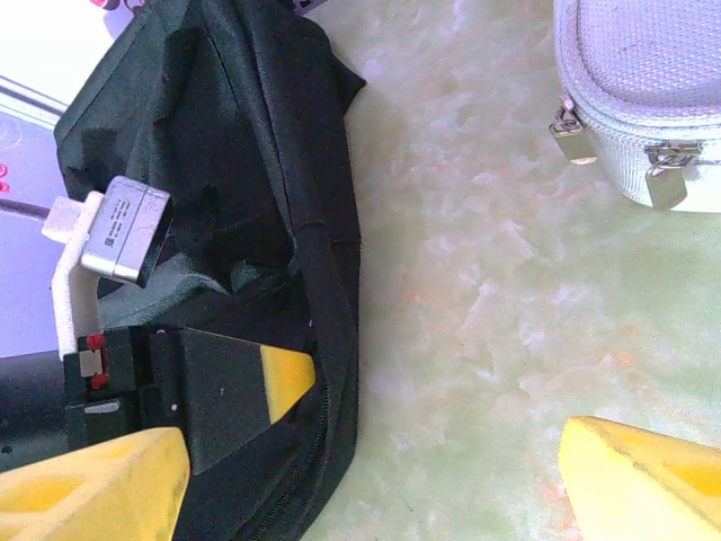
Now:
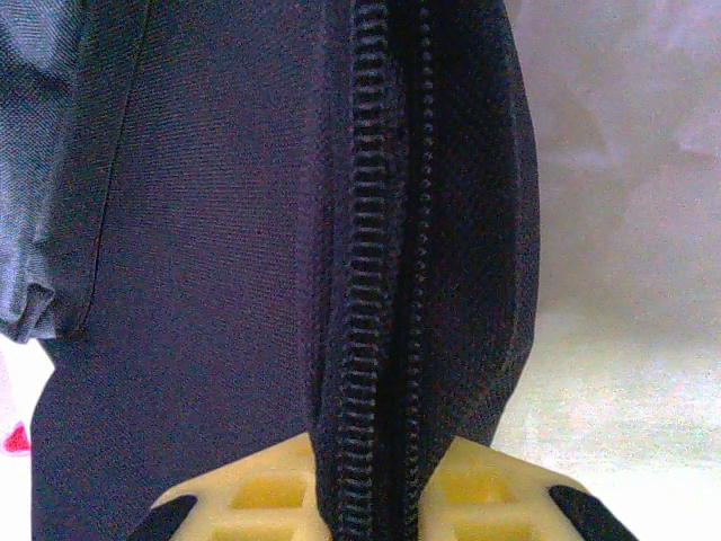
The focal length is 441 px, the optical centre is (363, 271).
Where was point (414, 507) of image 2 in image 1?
on the gripper
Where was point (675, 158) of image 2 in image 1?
[517, 389]
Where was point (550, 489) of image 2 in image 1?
on the gripper
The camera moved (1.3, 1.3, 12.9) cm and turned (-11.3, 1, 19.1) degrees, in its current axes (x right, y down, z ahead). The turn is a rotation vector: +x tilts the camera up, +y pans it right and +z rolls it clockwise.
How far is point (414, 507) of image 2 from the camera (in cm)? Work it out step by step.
Match in image 1: it moves with the camera, so can't triangulate
Depth ~ 6.2 cm
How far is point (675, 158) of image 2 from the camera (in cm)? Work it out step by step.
Match in image 1: (517, 389)
Lens distortion: small
Corrected for the turn = (517, 389) rotated by (11.3, -1, -19.1) degrees = (521, 247)
Shift in x = 521 - 675 = -154 px
Pixels from centre = 521 - 363 = 158 px
Depth = (focal length * move right - pixels from centre * move ahead) / shift = (441 * 1.3 - 158 * 12.9) / (-154) = (573.3 - 2038.2) / (-154) = -1464.9 / (-154) = 9.5 cm
